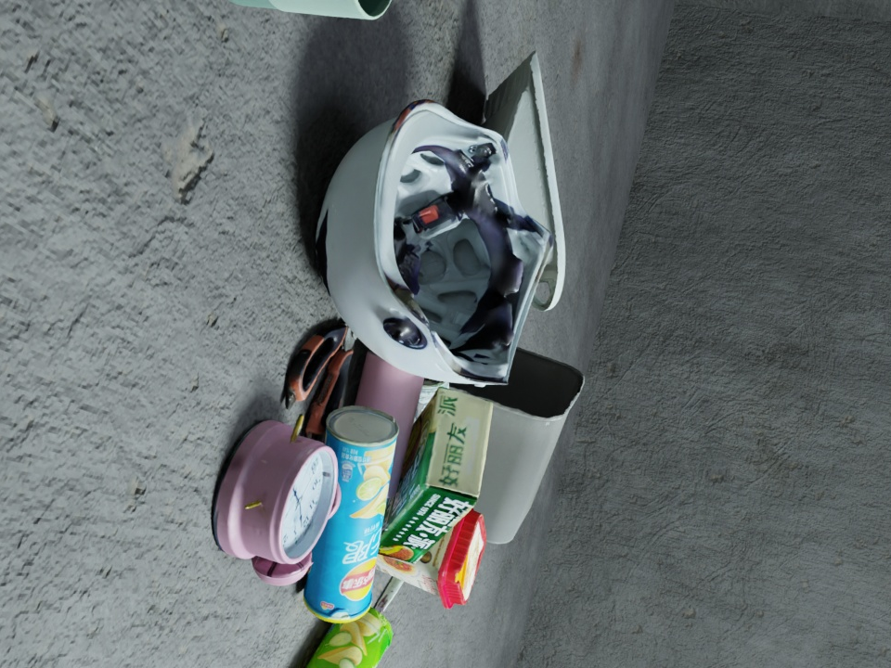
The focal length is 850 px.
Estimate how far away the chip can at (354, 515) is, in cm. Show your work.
Edge pixels: (365, 407), (334, 623)
True size across the line of sight ≈ 21.4 cm
Apparent size = √((365 - 334)² + (623 - 407)²) = 218 px
Distance from the camera = focal length · true size / apparent size = 850 · 21.4 / 218 = 83.4 cm
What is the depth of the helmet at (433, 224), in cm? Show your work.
Edge pixels: (477, 124), (393, 367)
True size across the line of sight ≈ 23.1 cm
Apparent size = √((477 - 393)² + (367 - 124)²) = 257 px
Distance from the camera = focal length · true size / apparent size = 850 · 23.1 / 257 = 76.4 cm
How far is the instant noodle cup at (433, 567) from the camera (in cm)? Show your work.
Edge pixels: (376, 559), (482, 558)
True size across the line of sight ≈ 13.4 cm
Apparent size = √((482 - 376)² + (559 - 558)²) = 106 px
Distance from the camera = focal length · true size / apparent size = 850 · 13.4 / 106 = 107.5 cm
